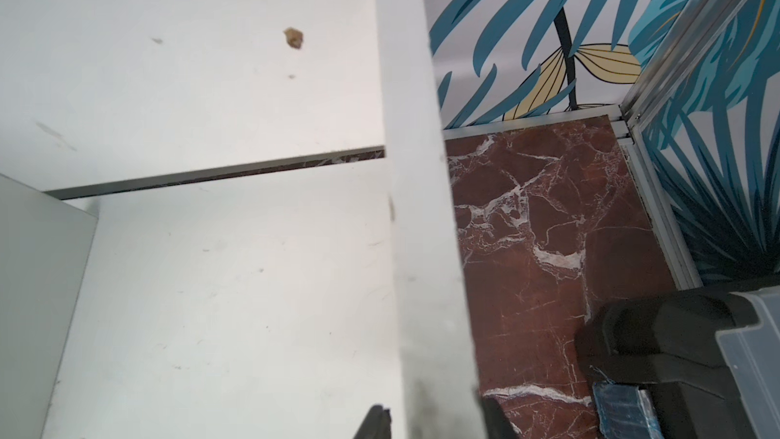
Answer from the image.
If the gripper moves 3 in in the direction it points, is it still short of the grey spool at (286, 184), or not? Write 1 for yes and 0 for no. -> I don't see the grey spool anywhere in the frame.
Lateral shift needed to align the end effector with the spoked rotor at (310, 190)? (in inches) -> No spoked rotor in view, so I can't say.
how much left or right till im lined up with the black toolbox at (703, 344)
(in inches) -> Right by 7.1 in
